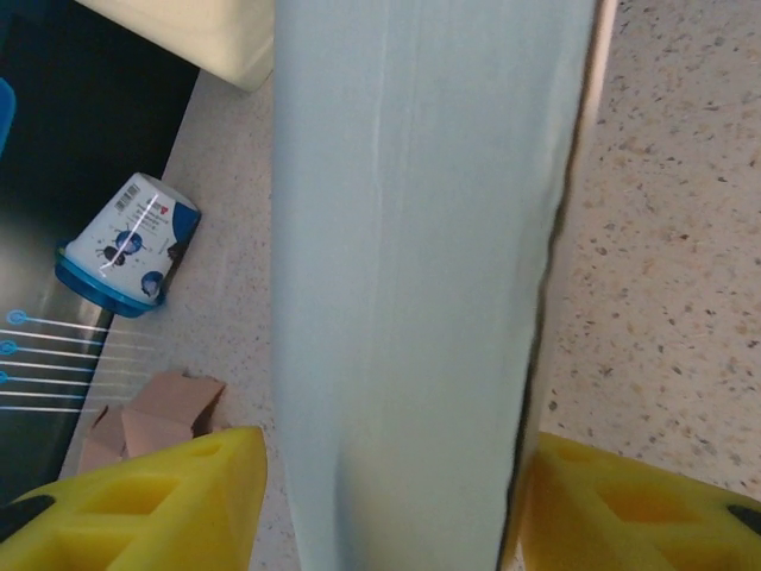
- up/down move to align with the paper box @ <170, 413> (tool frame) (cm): down 16.6
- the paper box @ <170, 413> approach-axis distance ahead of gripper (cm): 18.9
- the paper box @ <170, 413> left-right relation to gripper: left
